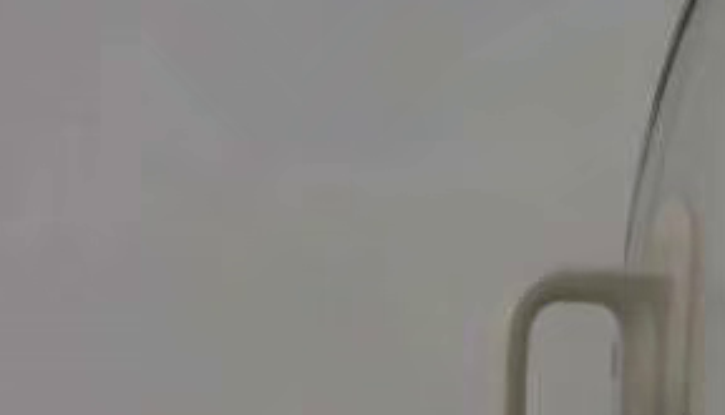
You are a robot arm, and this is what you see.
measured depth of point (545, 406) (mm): 584
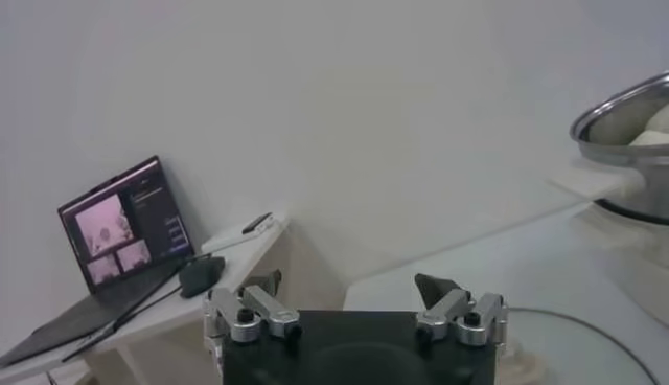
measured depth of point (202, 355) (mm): 961
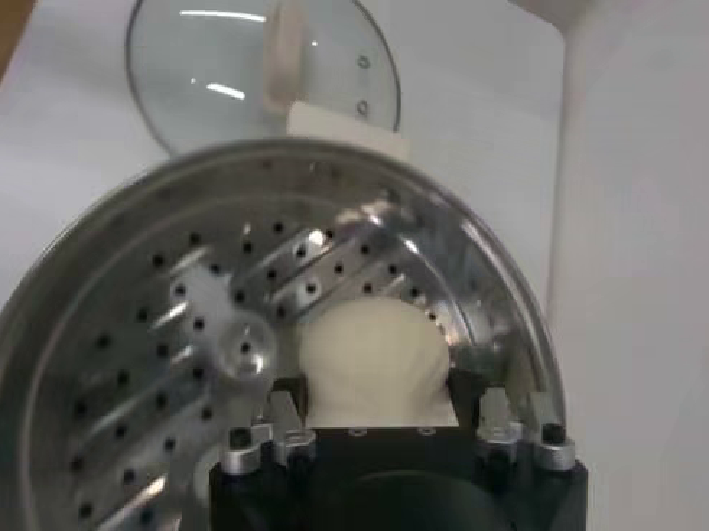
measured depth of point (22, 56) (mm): 424
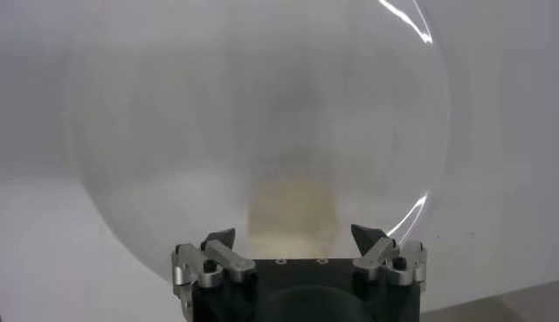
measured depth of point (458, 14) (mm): 284
